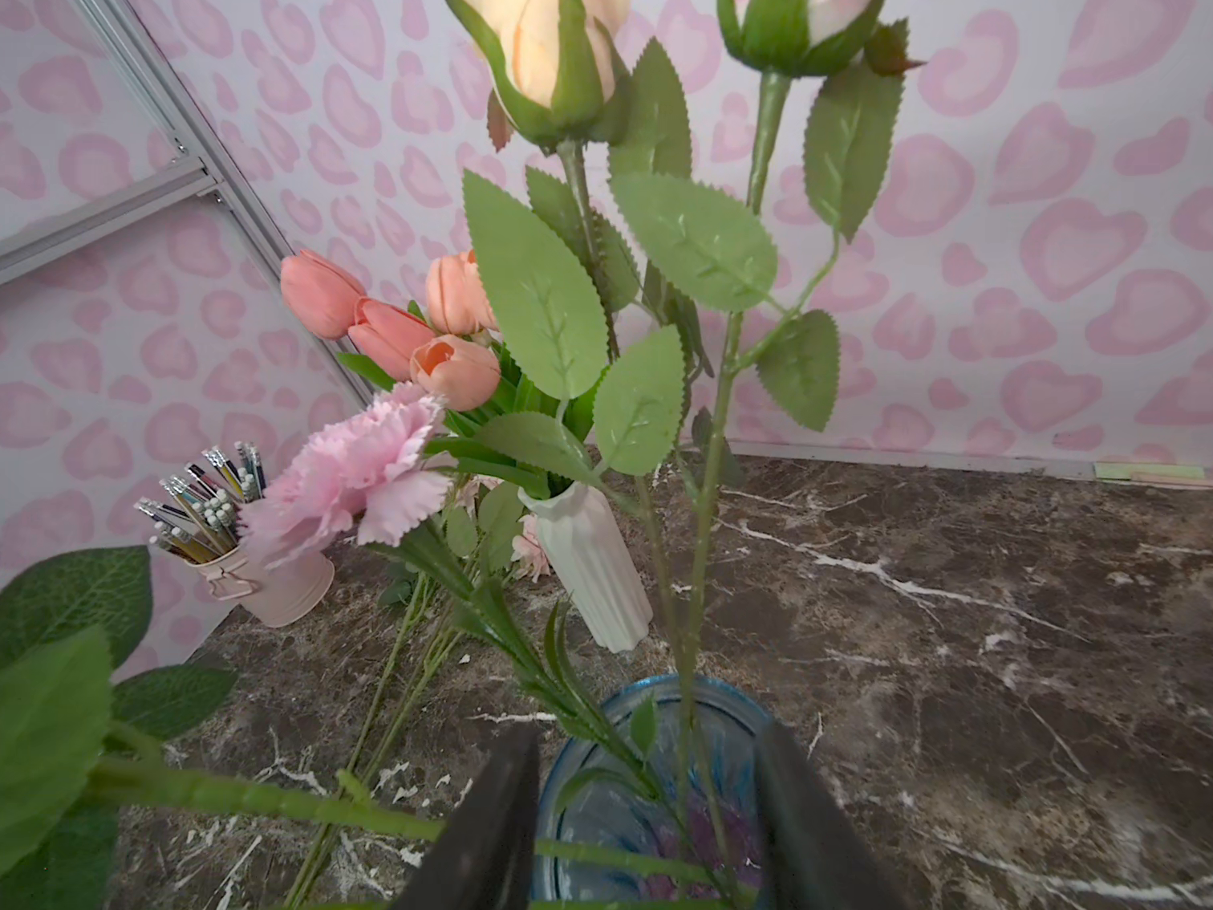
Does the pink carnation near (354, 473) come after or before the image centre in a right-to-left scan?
after
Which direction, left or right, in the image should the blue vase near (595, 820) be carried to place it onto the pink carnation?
left
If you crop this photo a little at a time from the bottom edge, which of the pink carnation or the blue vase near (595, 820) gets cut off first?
the blue vase
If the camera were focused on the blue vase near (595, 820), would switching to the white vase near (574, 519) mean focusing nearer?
no
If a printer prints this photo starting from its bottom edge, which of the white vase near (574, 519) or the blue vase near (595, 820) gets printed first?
the blue vase
